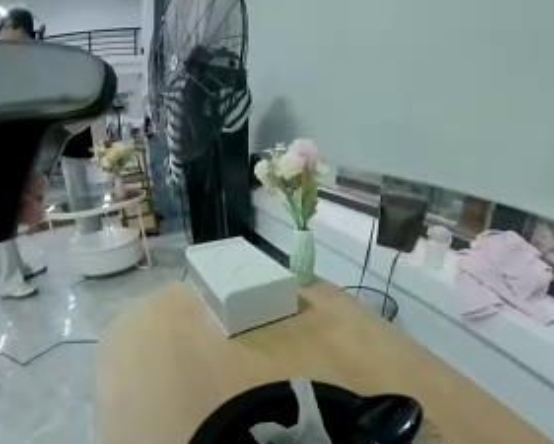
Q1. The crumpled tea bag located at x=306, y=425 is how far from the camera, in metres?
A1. 0.093 metres.

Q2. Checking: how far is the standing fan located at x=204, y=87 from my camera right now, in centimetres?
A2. 122.0 centimetres.

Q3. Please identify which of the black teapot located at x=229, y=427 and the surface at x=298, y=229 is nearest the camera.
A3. The black teapot located at x=229, y=427.

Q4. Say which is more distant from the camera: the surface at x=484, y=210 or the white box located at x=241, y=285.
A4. The surface at x=484, y=210.

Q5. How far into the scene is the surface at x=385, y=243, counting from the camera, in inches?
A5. 41.1 inches.

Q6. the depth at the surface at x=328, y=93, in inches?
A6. 60.1 inches.

